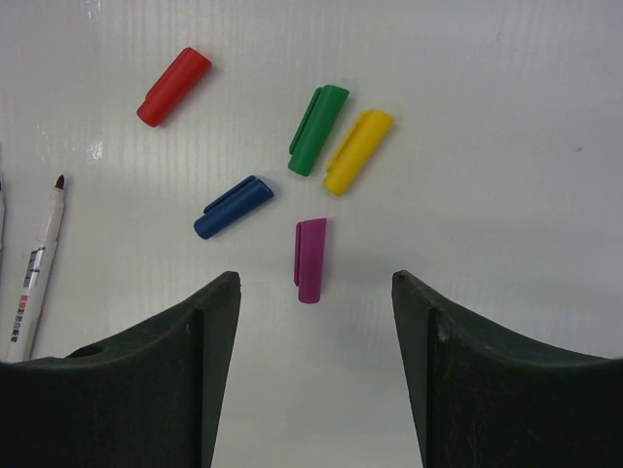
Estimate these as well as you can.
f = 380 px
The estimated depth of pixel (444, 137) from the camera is 0.17 m.
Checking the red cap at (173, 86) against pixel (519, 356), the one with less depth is pixel (519, 356).
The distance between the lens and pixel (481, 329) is 0.09 m.
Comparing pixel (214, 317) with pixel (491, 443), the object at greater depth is pixel (214, 317).
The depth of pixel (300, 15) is 0.17 m.
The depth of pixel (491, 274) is 0.18 m.
